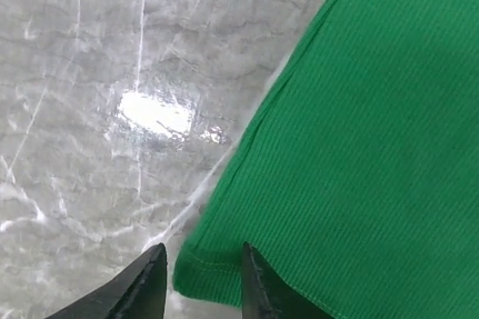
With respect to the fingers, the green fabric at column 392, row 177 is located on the right.
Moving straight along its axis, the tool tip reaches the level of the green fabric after 0.012 metres.
